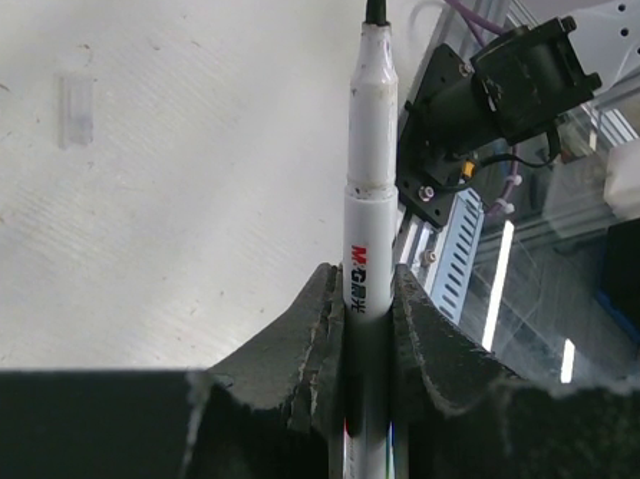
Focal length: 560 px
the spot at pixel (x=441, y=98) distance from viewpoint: 48.1 cm
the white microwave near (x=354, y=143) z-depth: Not in this picture
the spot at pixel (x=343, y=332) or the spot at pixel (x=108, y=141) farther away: The spot at pixel (x=108, y=141)
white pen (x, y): (x=369, y=145)
